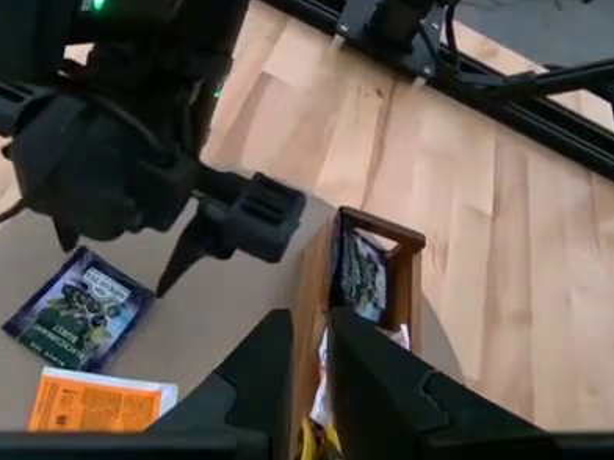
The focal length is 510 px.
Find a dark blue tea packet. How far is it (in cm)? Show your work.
Location: (79, 318)
Opposite edges: (45, 359), (112, 266)
Size in pixels = sqrt((112 - 45)^2 + (359 - 266)^2) = 115 px
Actual size: about 7.3 cm
Distance from the camera = focal length * actual size / size in pixels = 510 * 7.3 / 115 = 32.4 cm
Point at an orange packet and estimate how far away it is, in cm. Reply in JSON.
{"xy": [85, 401], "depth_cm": 29.8}
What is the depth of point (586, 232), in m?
0.561
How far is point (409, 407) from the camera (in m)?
0.064
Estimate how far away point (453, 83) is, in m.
0.601
